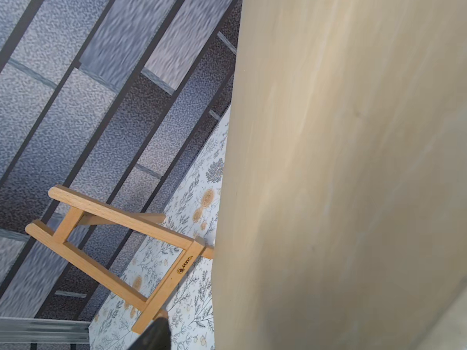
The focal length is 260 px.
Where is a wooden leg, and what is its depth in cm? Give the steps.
Position in the image: (188, 255)
Edge pixels: (134, 331), (201, 238)
Apparent size = sqrt((201 - 134)^2 + (331 - 238)^2) = 115 px
True size: about 19.2 cm
Depth = focal length * true size / apparent size = 260 * 19.2 / 115 = 43.4 cm
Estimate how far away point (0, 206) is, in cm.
52.3
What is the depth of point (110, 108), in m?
0.565
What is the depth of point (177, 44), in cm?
58.8
